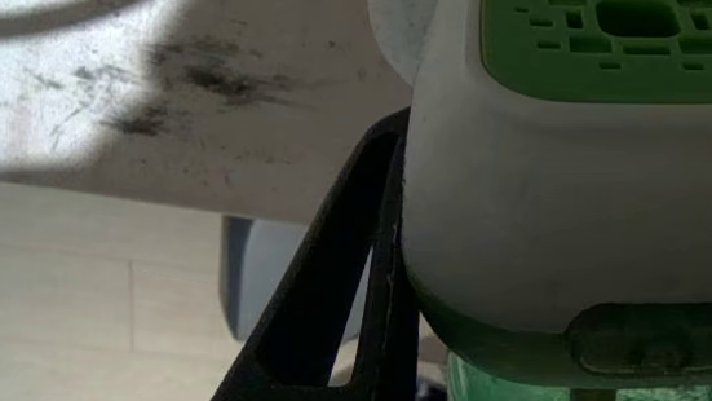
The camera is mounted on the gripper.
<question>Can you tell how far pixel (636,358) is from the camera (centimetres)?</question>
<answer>I'd estimate 8.7 cm.</answer>
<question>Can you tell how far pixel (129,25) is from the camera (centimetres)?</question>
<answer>I'd estimate 18.1 cm.</answer>
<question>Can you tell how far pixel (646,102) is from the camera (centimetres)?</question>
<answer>I'd estimate 8.2 cm.</answer>
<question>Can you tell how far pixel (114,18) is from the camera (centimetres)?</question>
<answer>I'd estimate 18.0 cm.</answer>
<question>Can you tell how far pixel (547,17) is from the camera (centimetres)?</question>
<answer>I'd estimate 9.5 cm.</answer>
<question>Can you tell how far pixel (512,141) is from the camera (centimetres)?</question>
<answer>I'd estimate 8.4 cm.</answer>
